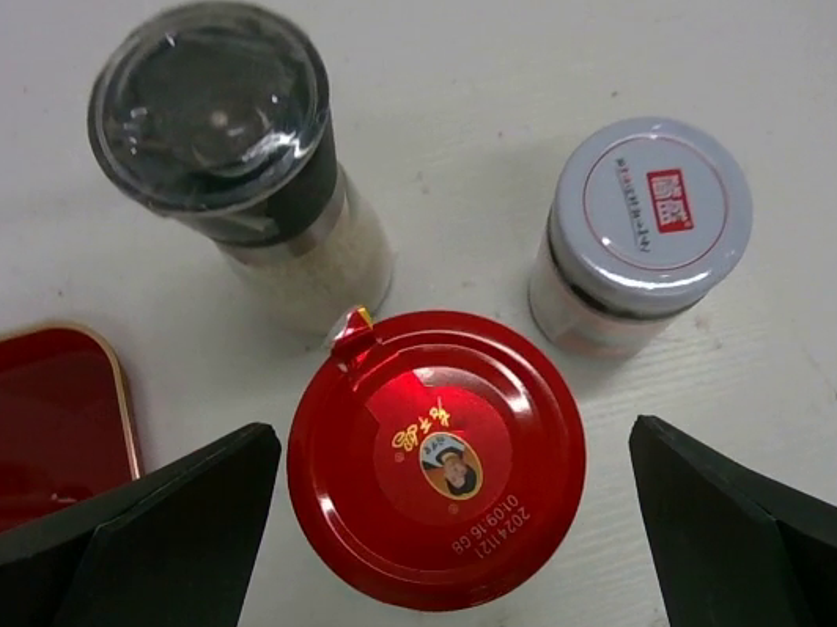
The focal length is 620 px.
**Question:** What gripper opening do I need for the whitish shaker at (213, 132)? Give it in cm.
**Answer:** 5.4 cm.

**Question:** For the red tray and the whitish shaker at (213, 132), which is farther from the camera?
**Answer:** The red tray.

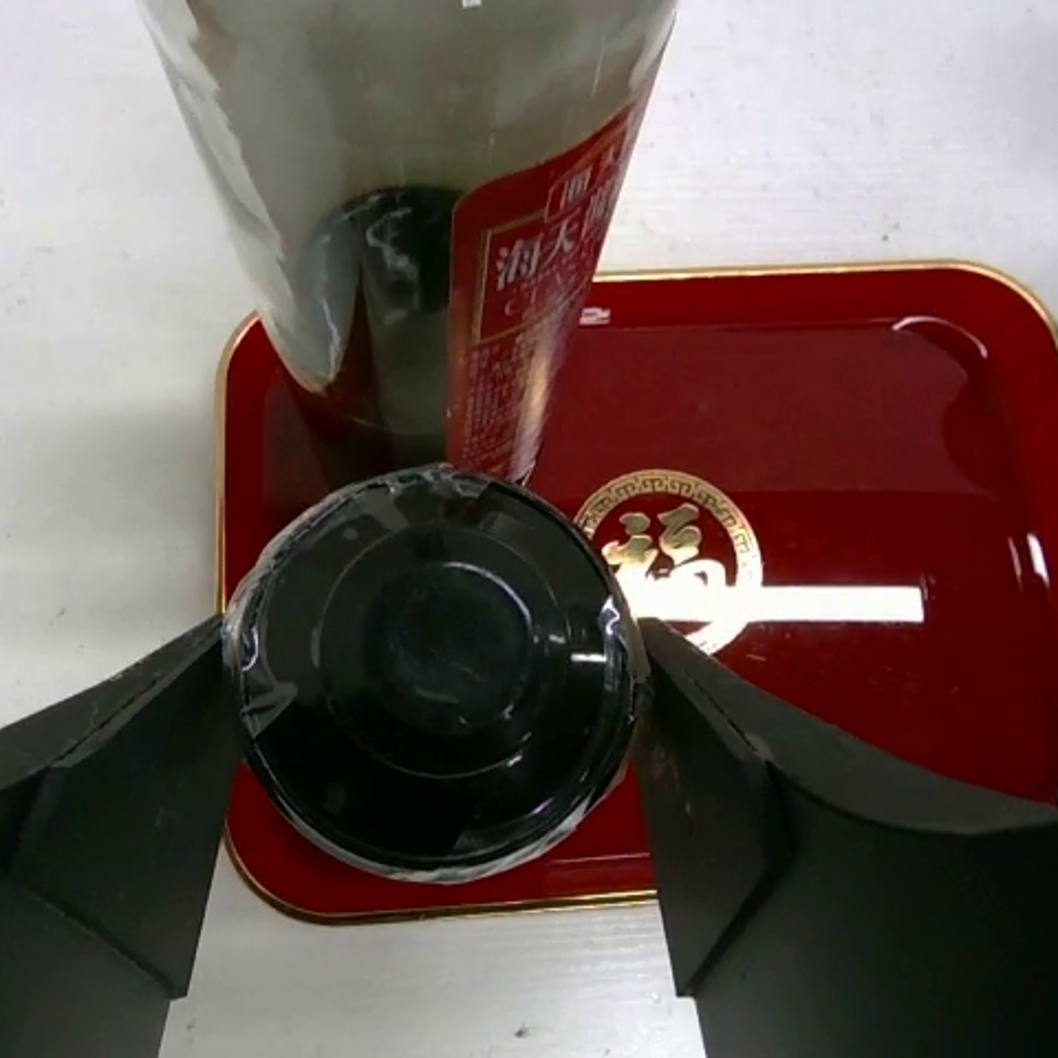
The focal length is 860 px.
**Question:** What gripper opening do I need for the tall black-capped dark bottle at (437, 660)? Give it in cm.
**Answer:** 5.4 cm.

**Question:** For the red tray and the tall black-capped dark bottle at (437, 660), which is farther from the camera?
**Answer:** The red tray.

